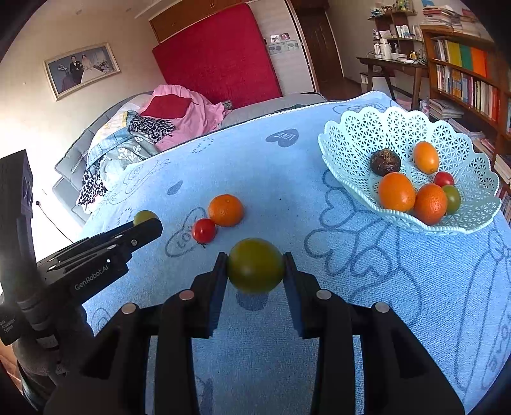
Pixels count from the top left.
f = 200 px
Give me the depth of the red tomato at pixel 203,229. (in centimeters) ~21.1cm
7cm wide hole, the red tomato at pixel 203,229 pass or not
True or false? true
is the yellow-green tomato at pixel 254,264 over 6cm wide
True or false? false
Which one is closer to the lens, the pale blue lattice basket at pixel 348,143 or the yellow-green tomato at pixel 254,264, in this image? the yellow-green tomato
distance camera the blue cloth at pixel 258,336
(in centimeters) ~13.2cm
